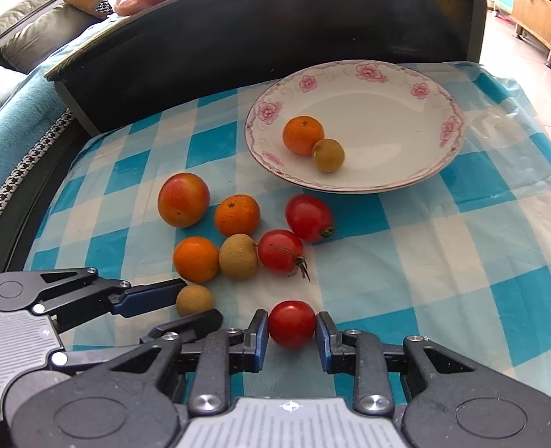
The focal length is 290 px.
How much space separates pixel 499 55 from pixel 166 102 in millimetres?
509

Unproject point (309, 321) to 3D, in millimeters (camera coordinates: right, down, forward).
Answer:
(17, 47, 134)

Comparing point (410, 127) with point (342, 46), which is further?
point (342, 46)

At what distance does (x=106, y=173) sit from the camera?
0.319m

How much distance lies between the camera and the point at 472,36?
9.20 inches

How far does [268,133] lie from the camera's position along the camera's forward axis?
24.6 cm

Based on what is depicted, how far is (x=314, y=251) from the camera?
0.641ft

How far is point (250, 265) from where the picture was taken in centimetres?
18.6

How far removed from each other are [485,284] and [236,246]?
0.548 ft

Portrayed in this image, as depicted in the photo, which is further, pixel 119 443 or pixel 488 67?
pixel 488 67

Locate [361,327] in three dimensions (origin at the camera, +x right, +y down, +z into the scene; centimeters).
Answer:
(5.1, 6.2, 15.9)

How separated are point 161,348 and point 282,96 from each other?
253mm

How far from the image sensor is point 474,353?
5.00 inches

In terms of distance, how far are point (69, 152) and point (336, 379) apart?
58.5cm

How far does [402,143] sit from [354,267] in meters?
0.118

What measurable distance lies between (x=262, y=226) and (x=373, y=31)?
10.43 inches

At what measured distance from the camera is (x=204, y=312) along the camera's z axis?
6.66 inches

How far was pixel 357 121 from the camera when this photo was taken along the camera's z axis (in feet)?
0.803

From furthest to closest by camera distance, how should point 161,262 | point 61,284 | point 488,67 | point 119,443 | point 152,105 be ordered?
1. point 152,105
2. point 488,67
3. point 161,262
4. point 61,284
5. point 119,443

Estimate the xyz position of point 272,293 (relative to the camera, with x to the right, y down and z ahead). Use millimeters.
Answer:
(-2, 46, 187)

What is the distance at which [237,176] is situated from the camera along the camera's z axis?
25.4 cm

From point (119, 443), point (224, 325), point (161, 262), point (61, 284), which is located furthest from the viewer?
point (161, 262)

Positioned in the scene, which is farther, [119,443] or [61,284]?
[61,284]
